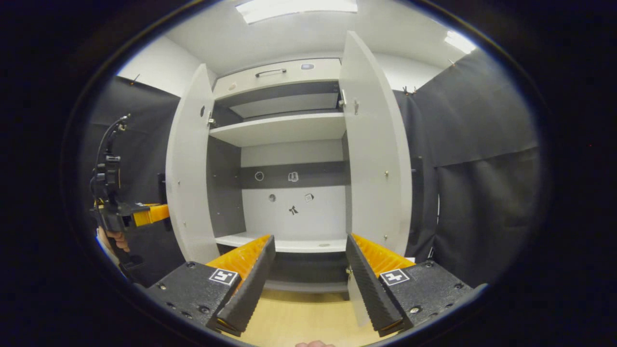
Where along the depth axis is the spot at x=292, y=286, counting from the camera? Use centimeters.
51.2 cm
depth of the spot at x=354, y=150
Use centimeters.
36.1 cm
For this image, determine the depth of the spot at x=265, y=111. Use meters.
0.648 m
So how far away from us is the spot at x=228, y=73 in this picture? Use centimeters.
44.7 cm
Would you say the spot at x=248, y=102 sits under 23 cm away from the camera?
no
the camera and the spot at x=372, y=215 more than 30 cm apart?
no
